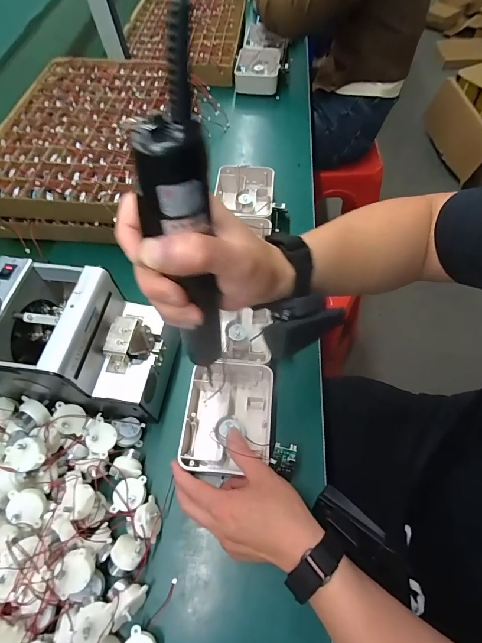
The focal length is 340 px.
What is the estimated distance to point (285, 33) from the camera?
0.789 metres

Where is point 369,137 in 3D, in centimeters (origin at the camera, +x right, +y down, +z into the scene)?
(37.3, -52.8, 98.6)

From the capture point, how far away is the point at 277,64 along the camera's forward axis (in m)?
0.797

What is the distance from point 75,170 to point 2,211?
0.131 metres

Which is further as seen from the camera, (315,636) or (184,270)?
(315,636)

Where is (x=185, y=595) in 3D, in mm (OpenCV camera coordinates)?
(-56, 278, 337)

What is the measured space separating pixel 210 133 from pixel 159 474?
65.4 cm

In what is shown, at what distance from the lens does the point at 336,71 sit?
900 mm

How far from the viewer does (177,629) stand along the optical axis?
0.325 metres

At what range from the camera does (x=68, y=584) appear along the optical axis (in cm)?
30.8

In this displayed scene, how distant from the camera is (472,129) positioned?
1520 mm

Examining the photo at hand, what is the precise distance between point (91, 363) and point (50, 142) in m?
0.438

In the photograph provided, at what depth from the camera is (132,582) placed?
33.4cm

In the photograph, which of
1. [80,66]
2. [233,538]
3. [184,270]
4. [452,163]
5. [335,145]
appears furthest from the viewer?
[452,163]

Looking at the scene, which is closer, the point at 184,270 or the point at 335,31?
the point at 184,270

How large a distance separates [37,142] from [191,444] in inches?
22.10

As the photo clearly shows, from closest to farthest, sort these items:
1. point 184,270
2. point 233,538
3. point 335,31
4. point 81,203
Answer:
point 184,270
point 233,538
point 81,203
point 335,31

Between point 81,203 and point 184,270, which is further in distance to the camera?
point 81,203

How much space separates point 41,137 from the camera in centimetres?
59.3

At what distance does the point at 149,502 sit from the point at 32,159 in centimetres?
55.5

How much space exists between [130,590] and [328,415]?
314 millimetres

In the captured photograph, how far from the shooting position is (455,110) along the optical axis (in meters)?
1.571

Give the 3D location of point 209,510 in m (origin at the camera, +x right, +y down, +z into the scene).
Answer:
(-0.030, 0.184, 0.324)
